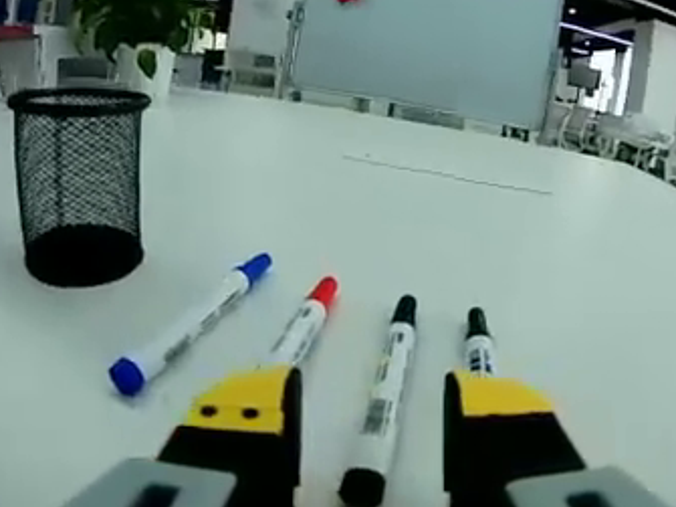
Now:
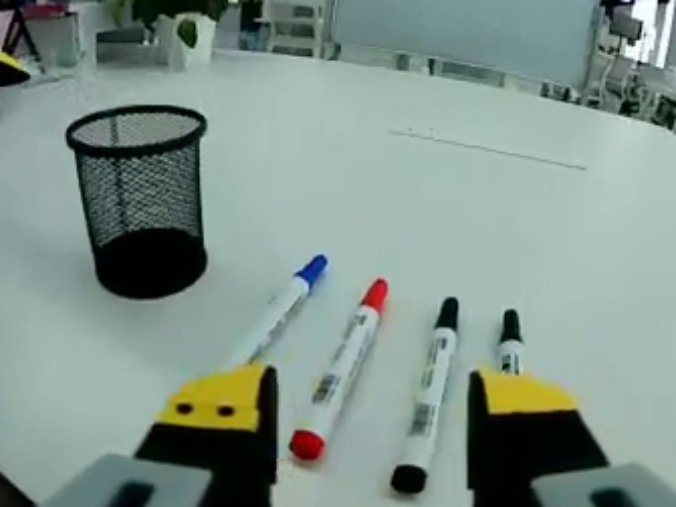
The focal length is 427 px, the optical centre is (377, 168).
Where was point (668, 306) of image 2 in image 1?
[646, 307]
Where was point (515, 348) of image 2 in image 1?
[484, 343]
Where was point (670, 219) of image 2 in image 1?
[638, 233]
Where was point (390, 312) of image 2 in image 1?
[339, 307]
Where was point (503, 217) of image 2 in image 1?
[462, 230]
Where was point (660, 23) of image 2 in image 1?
[618, 72]
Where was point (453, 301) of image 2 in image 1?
[410, 299]
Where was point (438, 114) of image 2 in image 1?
[395, 146]
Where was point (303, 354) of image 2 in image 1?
[238, 345]
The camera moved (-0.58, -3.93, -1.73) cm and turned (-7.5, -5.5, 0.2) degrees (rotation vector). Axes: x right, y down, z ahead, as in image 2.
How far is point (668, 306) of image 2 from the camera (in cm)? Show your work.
In image 1: (646, 307)
Lens distortion: too large to triangulate
Depth ~ 26.4 cm
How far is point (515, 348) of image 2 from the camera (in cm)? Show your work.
In image 1: (484, 343)
Lens distortion: too large to triangulate
Depth ~ 20.4 cm
